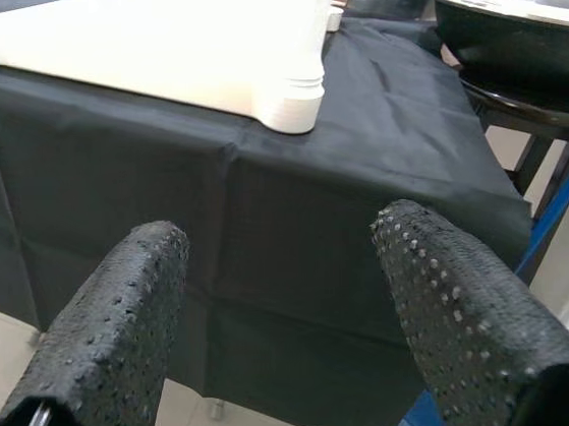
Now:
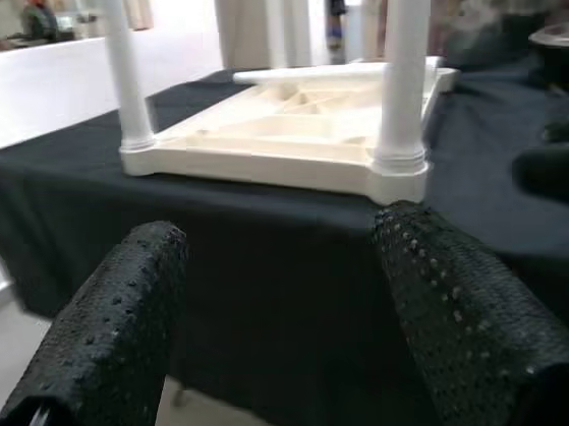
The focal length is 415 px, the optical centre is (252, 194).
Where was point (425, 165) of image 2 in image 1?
[322, 91]
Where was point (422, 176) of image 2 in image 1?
[317, 101]
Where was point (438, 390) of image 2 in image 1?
on the gripper
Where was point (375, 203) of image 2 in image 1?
[264, 125]
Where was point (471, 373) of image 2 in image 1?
on the gripper
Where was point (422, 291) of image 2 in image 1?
on the gripper
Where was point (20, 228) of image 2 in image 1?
out of view
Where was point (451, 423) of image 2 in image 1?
on the gripper
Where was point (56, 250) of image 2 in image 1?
out of view
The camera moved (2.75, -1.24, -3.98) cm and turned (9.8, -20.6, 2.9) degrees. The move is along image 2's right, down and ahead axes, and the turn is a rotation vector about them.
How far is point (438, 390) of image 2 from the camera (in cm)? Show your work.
Same point in image 1: it moves with the camera, so can't triangulate
Depth ≈ 7.3 cm
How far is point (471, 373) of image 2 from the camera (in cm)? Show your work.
Same point in image 1: it moves with the camera, so can't triangulate
Depth ≈ 6.4 cm
